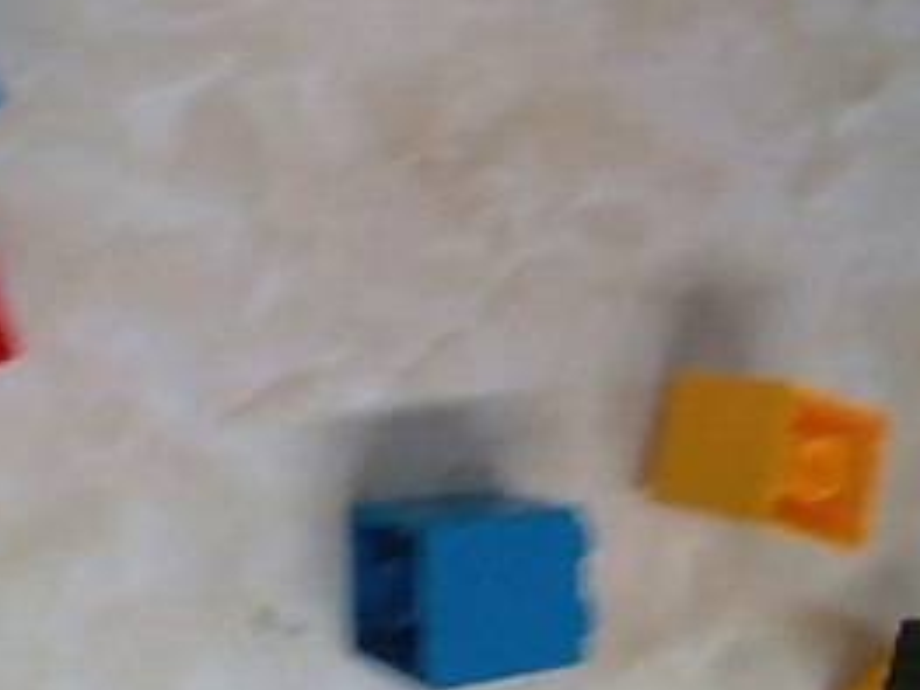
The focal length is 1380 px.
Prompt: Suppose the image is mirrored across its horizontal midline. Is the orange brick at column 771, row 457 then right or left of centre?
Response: right

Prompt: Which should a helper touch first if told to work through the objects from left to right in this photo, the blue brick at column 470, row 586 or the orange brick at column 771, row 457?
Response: the blue brick

